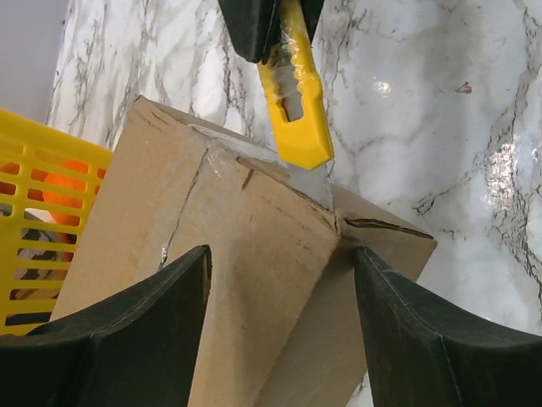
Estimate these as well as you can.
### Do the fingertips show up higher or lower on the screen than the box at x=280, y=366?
Higher

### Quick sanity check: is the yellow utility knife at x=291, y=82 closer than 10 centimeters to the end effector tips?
Yes

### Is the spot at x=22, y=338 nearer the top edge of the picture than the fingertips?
No

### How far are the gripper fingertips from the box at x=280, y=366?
4.2 centimeters

